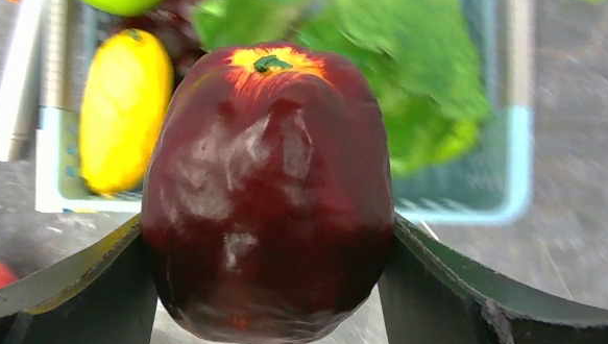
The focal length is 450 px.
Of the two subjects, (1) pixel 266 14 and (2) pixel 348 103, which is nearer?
(2) pixel 348 103

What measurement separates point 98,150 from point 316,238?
0.714ft

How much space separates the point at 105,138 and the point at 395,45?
177mm

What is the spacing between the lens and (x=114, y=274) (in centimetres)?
9.4

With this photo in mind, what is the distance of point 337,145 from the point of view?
0.104 m

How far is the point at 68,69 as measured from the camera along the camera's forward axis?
289mm

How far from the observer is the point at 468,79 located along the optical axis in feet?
0.774

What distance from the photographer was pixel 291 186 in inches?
3.88

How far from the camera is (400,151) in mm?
270

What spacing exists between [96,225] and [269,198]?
1.035 ft

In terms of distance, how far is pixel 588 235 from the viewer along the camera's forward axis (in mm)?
338

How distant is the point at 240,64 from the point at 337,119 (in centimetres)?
2.8

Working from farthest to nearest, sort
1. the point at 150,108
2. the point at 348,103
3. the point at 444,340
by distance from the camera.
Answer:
the point at 150,108 → the point at 348,103 → the point at 444,340

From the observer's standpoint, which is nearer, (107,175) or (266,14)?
(266,14)

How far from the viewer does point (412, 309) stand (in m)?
0.106

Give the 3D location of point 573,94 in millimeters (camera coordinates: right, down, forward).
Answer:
(196, -57, 341)

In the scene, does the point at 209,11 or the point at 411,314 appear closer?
the point at 411,314

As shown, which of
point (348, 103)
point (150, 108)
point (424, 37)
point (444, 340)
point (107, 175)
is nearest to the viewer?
point (444, 340)

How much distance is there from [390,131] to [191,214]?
0.607ft

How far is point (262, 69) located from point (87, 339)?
0.225 ft

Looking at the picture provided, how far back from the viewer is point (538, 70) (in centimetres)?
34.3

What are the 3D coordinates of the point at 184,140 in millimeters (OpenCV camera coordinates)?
(-28, -7, 103)

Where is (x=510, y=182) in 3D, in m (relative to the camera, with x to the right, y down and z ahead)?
(0.115, 0.006, 0.260)
